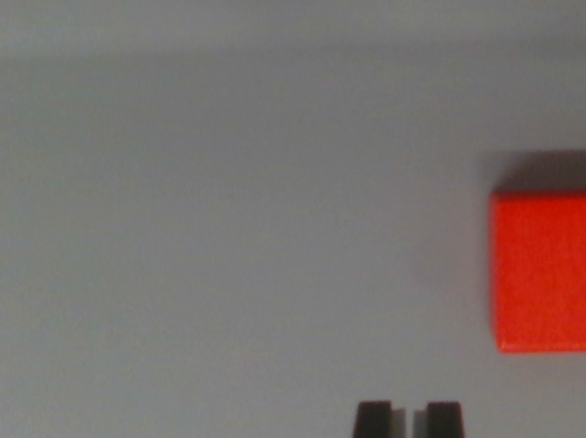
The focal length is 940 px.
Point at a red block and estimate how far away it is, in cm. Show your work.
Pixel: (572, 251)
Opposite edges: (571, 192), (574, 350)
Size in pixels = √((574 - 571)² + (350 - 192)²) = 158 px
True size ≈ 4.5 cm
Distance from the camera = focal length · true size / size in pixels = 940 · 4.5 / 158 = 26.8 cm
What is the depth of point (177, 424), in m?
0.286
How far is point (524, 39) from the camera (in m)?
0.288
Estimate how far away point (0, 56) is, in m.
0.281
